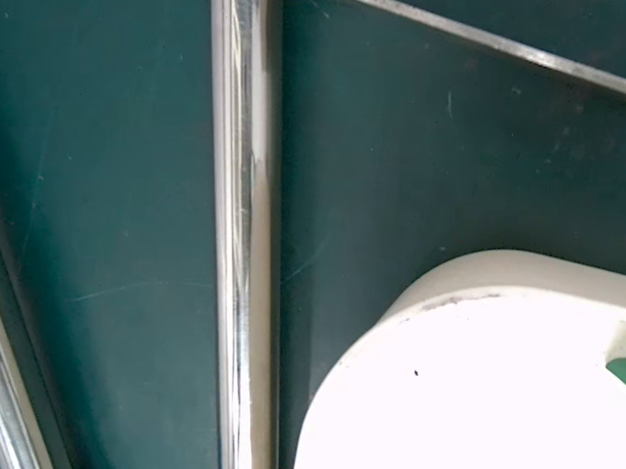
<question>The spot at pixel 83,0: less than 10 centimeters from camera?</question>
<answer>No</answer>
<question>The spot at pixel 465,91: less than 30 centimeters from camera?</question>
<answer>Yes</answer>
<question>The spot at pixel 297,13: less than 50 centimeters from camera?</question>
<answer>Yes</answer>
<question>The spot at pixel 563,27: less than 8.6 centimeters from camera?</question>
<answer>No</answer>
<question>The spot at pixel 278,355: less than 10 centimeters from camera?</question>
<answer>No</answer>
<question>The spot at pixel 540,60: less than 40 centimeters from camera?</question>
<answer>Yes</answer>
